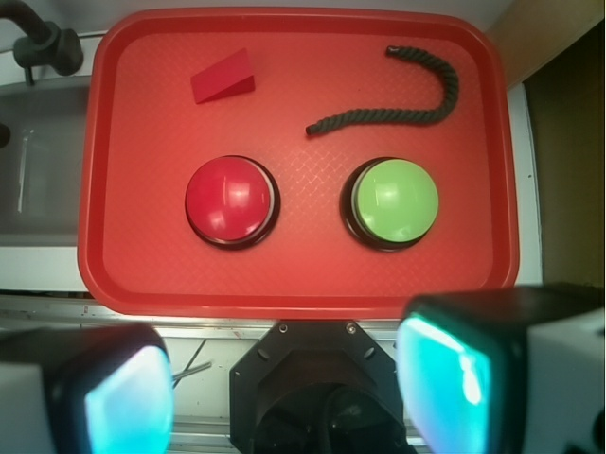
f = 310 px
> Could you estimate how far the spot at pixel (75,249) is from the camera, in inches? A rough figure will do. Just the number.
12
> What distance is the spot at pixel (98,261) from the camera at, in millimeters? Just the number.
289
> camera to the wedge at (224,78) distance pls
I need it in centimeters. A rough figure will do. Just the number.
29
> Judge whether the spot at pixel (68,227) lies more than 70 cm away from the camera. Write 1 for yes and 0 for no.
0
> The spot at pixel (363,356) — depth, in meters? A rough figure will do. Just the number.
0.28
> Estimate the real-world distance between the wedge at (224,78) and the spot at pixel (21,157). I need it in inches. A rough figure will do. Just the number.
9
